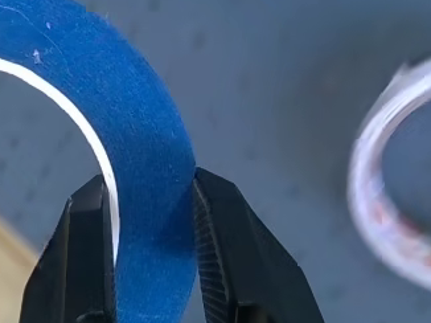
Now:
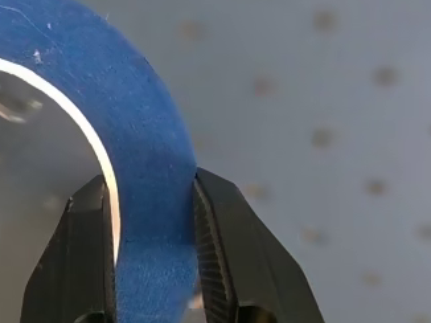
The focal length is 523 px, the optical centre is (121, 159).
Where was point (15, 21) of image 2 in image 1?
moved
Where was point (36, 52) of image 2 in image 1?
moved
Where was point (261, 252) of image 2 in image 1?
on the gripper
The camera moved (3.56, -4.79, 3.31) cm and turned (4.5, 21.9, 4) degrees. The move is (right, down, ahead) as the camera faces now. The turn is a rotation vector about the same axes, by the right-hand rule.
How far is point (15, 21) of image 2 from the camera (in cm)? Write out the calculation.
Match in image 1: it moved, so can't triangulate
Depth by eye ≈ 11.6 cm
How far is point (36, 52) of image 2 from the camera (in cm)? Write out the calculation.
Match in image 1: it moved, so can't triangulate
Depth by eye ≈ 11.7 cm
